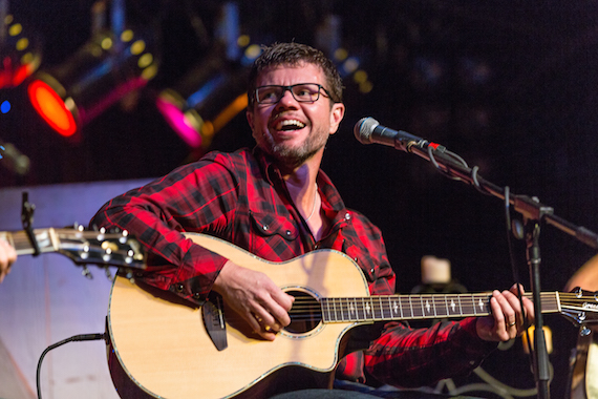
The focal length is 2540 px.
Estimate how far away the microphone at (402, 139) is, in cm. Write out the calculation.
Edge pixels: (360, 119), (436, 149)
Physical span across the view ~ 16.0 cm
Span in the image = sqrt((436 - 360)**2 + (149 - 119)**2) = 82 px
Depth = focal length * physical span / span in the image = 2540 * 16.0 / 82 = 495.6 cm
